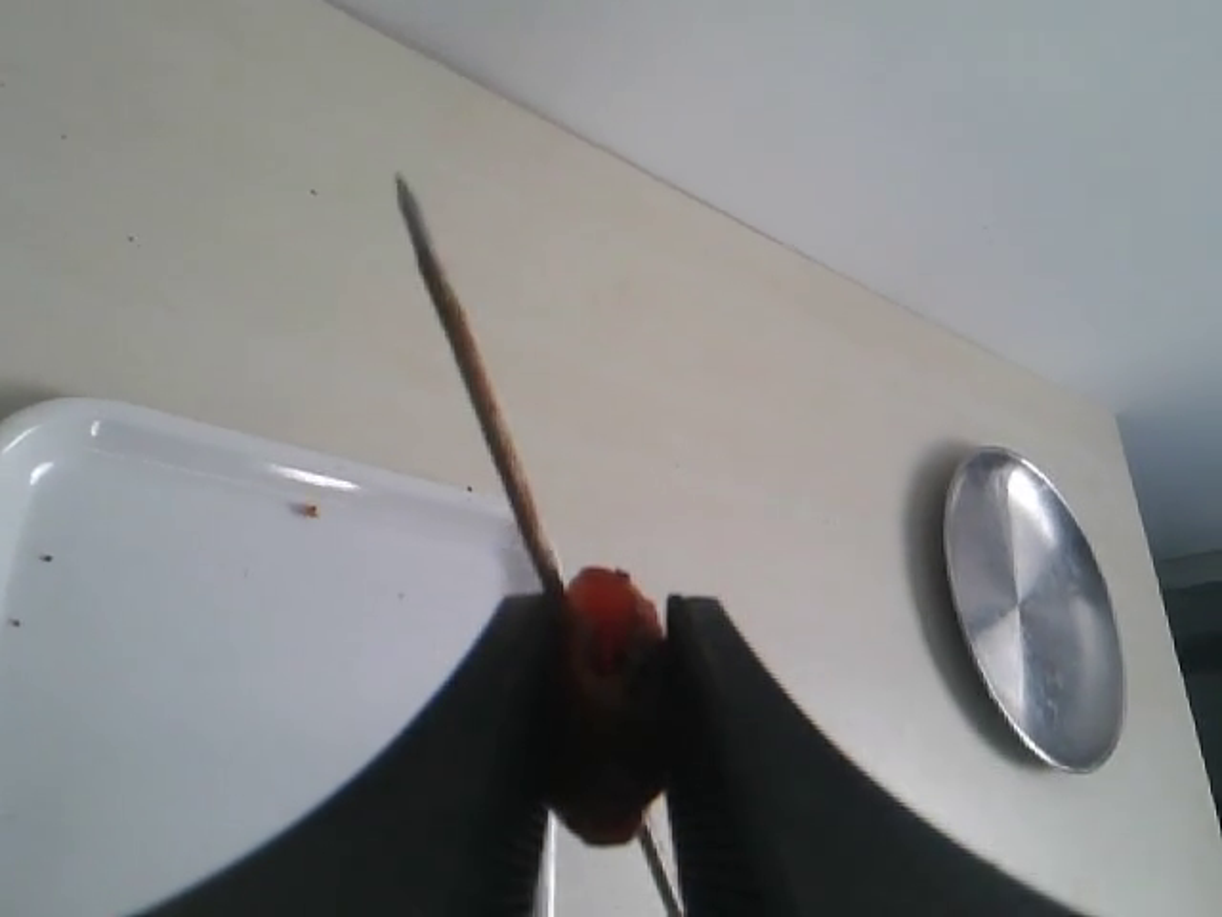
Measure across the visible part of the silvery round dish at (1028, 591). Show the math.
Actual size ~ 20.2 cm
Edge pixels: (974, 454), (1095, 767)
Apparent size = sqrt((1095 - 974)**2 + (767 - 454)**2) = 336 px
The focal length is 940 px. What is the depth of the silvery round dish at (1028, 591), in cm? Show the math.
Distance = focal length * actual size / apparent size = 940 * 20.2 / 336 = 56.5 cm
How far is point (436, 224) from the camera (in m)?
0.393
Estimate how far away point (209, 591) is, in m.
0.284
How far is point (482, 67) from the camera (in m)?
0.437
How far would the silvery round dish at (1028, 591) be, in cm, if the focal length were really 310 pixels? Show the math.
Distance = focal length * actual size / apparent size = 310 * 20.2 / 336 = 18.6 cm
